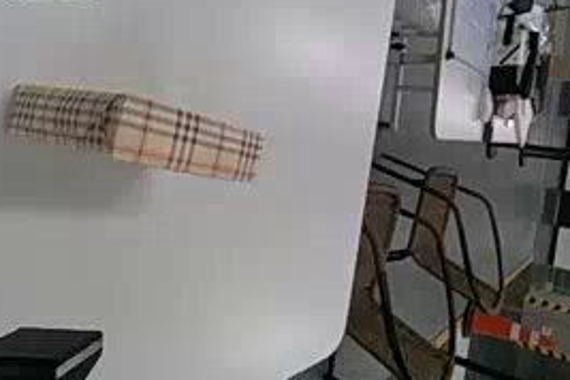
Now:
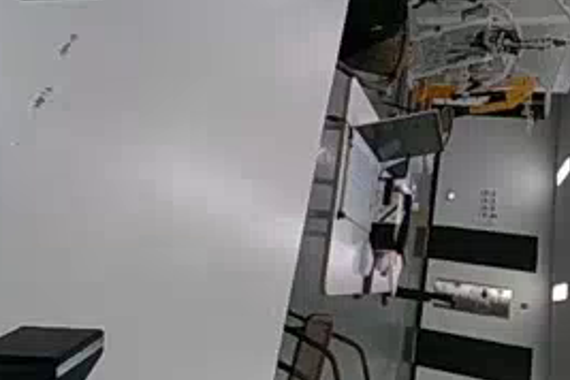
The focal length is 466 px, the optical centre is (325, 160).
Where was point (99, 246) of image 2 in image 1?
[139, 40]
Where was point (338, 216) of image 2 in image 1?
[446, 57]
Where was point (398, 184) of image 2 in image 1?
[522, 20]
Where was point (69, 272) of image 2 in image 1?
[112, 60]
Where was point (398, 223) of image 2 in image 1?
[521, 64]
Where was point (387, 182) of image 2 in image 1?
[508, 19]
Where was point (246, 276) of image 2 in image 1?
[318, 93]
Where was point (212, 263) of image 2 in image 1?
[274, 74]
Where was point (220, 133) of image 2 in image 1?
out of view
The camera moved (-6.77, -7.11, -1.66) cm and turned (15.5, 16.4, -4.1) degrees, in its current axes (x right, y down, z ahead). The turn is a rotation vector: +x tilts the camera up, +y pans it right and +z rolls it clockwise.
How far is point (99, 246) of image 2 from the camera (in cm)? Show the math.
Same point in image 1: (139, 40)
Lens distortion: small
Corrected for the turn = (139, 40) rotated by (-15.5, -16.4, 4.1) degrees = (-23, 140)
Shift in x = -23 - 99 = -122 px
Pixels from centre = -23 - 325 = -348 px
Depth = (focal length * move right - pixels from centre * move ahead) / shift = (466 * (-6.77) - (-348) * (-1.66)) / (-122) = (-3154.82 - 577.68) / (-122) = -3732.5 / (-122) = 30.6 cm
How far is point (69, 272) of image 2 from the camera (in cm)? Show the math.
Same point in image 1: (112, 60)
Lens distortion: small
Corrected for the turn = (112, 60) rotated by (-15.5, -16.4, 4.1) degrees = (-65, 159)
Shift in x = -65 - 69 = -134 px
Pixels from centre = -65 - 325 = -390 px
Depth = (focal length * move right - pixels from centre * move ahead) / shift = (466 * (-6.77) - (-390) * (-1.66)) / (-134) = (-3154.82 - 647.4) / (-134) = -3802.22 / (-134) = 28.4 cm
